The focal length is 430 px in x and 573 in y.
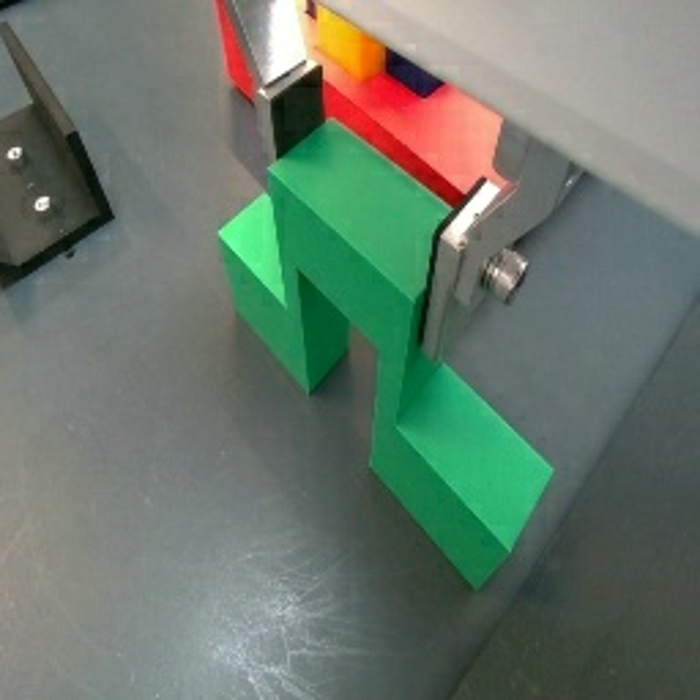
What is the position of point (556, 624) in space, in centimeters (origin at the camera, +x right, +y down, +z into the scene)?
(7.7, 7.4, 15.1)

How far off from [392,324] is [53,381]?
18.9 centimetres

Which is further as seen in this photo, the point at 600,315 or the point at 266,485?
the point at 600,315

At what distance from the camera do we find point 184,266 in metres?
0.25

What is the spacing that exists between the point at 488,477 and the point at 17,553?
0.20m

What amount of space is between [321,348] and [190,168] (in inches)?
6.16

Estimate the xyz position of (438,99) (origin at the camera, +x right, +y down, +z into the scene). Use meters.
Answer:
(0.053, -0.103, 0.232)

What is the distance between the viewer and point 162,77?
34.0 centimetres

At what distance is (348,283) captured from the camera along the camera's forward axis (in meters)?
0.14

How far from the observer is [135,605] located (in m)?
0.17

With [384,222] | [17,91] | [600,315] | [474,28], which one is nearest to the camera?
[474,28]

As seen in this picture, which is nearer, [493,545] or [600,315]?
[493,545]

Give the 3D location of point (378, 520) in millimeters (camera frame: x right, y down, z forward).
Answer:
(16, 57, 190)

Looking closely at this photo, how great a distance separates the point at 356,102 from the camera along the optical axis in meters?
0.23

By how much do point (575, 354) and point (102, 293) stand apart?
266 mm

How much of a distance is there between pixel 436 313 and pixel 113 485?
0.16m

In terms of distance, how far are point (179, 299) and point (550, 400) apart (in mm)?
206

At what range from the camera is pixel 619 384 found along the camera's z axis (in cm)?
22.0

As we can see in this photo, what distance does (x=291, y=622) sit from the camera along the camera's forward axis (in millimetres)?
173

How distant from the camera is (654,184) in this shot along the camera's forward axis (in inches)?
2.38

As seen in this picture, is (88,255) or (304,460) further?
(88,255)

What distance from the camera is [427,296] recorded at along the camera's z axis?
0.414 ft

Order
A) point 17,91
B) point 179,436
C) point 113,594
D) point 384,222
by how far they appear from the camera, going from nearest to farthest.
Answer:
point 384,222 < point 113,594 < point 179,436 < point 17,91
